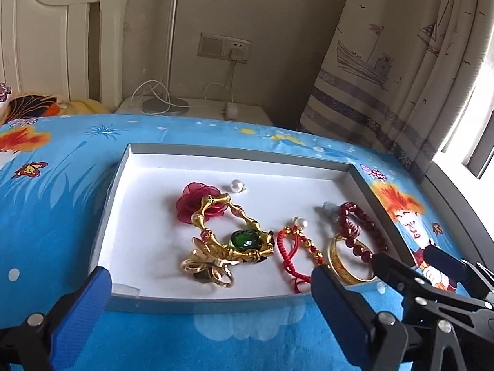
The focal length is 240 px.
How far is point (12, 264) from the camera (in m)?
0.154
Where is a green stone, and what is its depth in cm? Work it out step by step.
Location: (243, 240)
Edges: (231, 242), (259, 237)
Size in the image = sqrt((259 - 231)**2 + (242 - 237)**2) = 28 px
Physical size ~ 2.5 cm
Depth = focal length * physical size / size in the image = 240 * 2.5 / 28 = 21.4 cm
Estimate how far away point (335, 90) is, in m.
0.546
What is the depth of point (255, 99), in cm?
85.4
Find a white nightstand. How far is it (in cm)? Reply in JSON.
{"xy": [208, 109], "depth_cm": 76.4}
